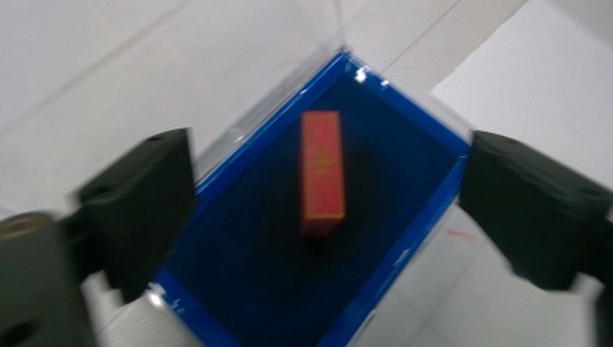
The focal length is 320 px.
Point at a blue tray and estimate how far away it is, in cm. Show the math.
Location: (265, 288)
Edge pixels: (227, 160), (390, 284)
Size in the image = √((390 − 227)² + (284 − 160)²) = 205 px
Real size ≈ 8.1 cm
Depth = focal length × real size / size in the image = 320 × 8.1 / 205 = 12.6 cm
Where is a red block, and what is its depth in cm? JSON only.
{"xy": [323, 151], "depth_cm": 10.2}
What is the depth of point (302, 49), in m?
0.170
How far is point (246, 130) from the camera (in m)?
0.153
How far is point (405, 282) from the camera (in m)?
0.134
